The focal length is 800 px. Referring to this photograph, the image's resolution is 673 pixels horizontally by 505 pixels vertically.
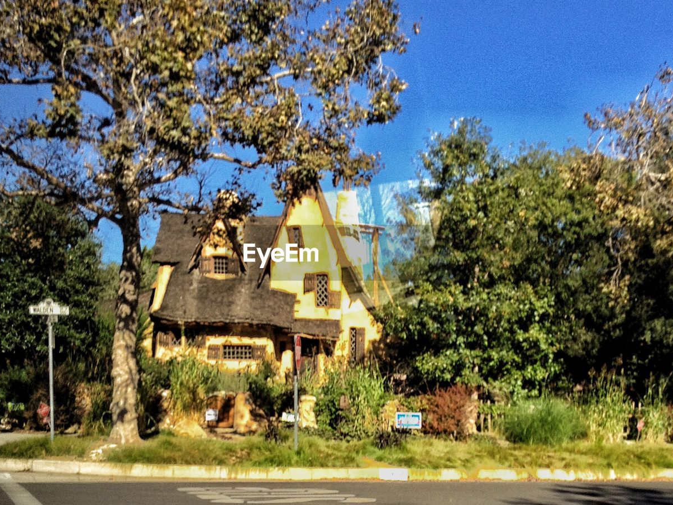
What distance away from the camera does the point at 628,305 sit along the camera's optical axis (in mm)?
22262

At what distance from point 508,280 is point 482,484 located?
8.13 meters

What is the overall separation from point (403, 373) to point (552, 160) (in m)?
15.7

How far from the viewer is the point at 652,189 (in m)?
21.0

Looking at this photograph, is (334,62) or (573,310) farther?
(573,310)

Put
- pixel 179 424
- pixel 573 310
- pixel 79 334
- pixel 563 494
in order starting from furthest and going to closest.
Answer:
1. pixel 79 334
2. pixel 573 310
3. pixel 179 424
4. pixel 563 494

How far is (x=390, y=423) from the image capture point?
63.1 ft

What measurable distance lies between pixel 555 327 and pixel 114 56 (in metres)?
13.5

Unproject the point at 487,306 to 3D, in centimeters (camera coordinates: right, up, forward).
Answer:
(397, -142, 2102)

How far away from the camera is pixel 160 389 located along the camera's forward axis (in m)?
21.0

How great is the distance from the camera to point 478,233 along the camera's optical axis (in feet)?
72.9

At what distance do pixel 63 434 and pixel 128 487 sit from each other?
647 centimetres

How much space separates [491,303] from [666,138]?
6.75m

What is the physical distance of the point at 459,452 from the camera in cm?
1720

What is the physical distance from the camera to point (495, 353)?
2105 centimetres

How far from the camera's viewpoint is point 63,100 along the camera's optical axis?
14.9 m

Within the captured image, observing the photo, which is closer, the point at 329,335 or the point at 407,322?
the point at 407,322

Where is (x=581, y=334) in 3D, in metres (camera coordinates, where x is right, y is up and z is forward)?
(6.93, -2.32, 22.68)

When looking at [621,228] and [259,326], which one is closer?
[621,228]

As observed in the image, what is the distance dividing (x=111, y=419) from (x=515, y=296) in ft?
35.3

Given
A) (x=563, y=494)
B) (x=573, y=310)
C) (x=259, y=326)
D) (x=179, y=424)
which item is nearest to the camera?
(x=563, y=494)

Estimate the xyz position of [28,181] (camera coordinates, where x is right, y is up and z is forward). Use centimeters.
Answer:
(-656, 152, 1701)

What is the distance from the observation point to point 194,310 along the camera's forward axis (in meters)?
36.0
